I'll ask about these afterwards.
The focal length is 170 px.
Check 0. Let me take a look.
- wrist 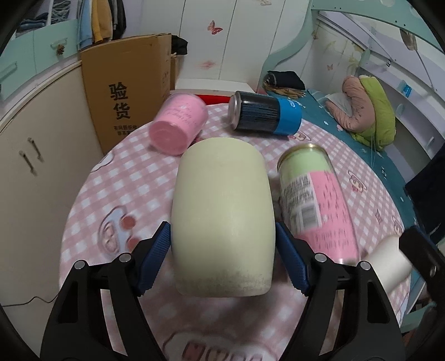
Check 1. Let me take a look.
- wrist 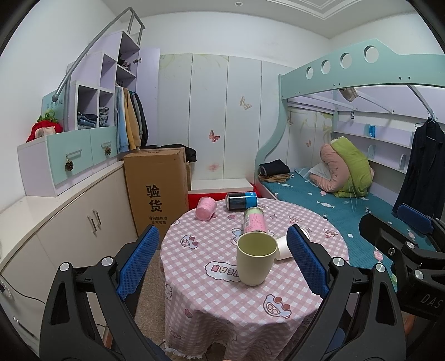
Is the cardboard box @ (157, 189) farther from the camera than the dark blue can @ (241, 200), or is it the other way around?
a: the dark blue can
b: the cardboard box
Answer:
b: the cardboard box
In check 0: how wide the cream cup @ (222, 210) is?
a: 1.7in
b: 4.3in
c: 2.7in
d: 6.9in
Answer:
c: 2.7in
